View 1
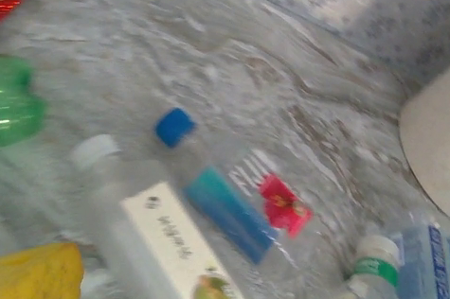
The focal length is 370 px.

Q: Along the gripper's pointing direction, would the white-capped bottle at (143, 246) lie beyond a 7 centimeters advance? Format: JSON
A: {"result": true}
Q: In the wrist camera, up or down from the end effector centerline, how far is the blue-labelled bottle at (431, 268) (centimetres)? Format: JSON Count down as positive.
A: {"down_cm": 19.7}
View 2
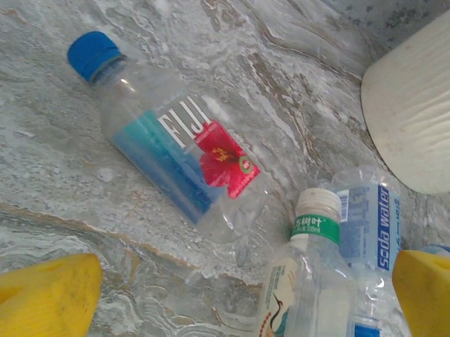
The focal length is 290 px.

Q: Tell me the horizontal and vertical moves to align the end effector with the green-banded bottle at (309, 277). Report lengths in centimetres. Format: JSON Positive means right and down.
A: {"right_cm": 4.7, "down_cm": 9.5}
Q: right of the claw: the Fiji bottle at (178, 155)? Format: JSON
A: {"result": false}
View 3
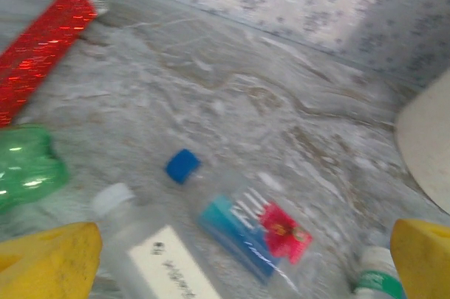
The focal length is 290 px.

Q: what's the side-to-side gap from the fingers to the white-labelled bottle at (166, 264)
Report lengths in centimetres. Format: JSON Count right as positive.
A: {"right_cm": -5.3}
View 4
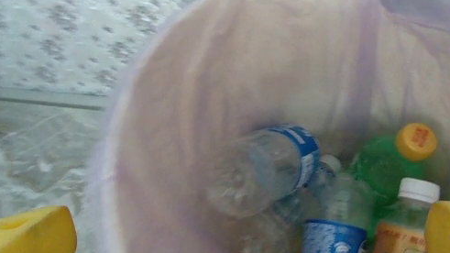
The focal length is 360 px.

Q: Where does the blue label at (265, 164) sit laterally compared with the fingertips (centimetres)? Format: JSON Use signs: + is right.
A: {"right_cm": 1.4}
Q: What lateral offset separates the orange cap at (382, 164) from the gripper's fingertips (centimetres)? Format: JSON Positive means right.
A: {"right_cm": 12.5}
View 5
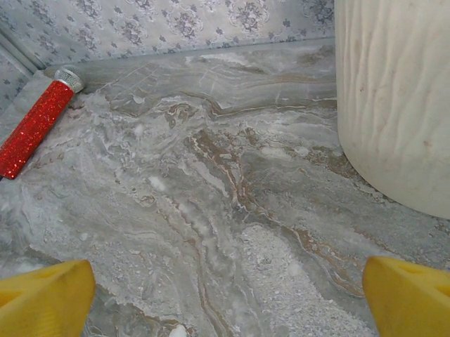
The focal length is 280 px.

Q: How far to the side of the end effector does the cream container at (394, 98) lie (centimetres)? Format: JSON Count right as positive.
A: {"right_cm": 10.4}
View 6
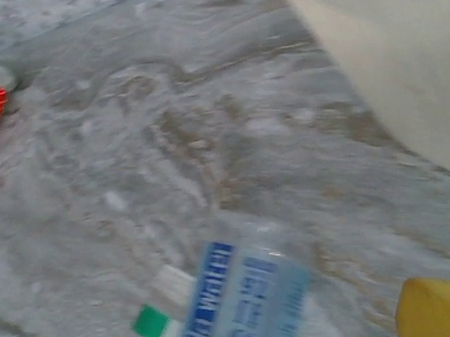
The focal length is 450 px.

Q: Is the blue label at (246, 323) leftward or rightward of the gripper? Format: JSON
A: {"result": "right"}
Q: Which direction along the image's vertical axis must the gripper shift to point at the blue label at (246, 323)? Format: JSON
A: {"result": "down"}
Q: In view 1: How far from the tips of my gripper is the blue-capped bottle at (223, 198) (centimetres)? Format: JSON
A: {"result_cm": 19.5}
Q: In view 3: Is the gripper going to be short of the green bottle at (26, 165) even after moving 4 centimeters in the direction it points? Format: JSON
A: {"result": true}
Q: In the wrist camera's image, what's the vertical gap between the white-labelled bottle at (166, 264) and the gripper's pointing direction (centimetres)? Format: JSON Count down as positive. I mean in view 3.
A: {"down_cm": 10.0}
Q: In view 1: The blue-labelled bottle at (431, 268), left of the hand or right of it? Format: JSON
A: {"result": "right"}
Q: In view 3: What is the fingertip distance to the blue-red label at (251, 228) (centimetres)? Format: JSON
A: {"result_cm": 15.6}
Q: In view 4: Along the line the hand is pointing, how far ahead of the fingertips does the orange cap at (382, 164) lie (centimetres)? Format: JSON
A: {"result_cm": 19.8}
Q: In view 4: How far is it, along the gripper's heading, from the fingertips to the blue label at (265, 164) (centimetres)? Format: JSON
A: {"result_cm": 16.4}
